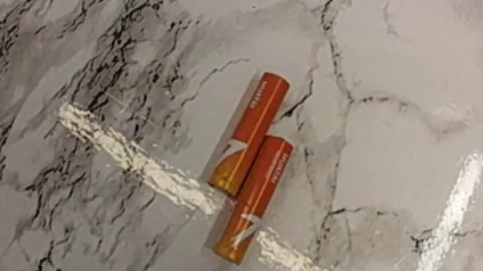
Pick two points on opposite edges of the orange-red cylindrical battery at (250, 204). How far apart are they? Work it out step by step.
Real span ≈ 4.2 cm
Opposite edges: (226, 258), (281, 140)
Span in the image = sqrt((281 - 226)^2 + (258 - 140)^2) = 130 px
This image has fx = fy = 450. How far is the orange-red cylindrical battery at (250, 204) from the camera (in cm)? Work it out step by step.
Depth = focal length * real span / span in the image = 450 * 4.2 / 130 = 14.5 cm
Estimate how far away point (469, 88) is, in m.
0.161
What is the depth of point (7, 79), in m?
0.161
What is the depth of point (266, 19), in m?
0.167
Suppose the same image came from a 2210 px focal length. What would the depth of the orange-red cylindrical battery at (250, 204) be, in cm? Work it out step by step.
Depth = focal length * real span / span in the image = 2210 * 4.2 / 130 = 71.4 cm
